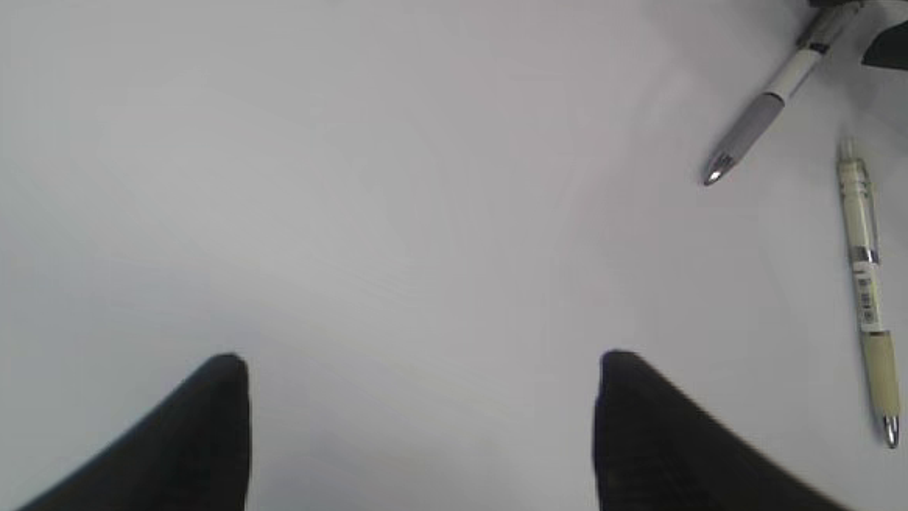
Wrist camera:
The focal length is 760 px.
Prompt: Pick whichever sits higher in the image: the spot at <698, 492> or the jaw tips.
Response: the jaw tips

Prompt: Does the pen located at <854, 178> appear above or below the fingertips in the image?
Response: above

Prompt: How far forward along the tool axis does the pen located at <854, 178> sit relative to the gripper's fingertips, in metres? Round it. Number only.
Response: 0.24

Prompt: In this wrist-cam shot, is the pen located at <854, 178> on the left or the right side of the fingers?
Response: right

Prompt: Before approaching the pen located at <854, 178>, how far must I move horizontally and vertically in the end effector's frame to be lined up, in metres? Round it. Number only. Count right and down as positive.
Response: (0.20, 0.04)

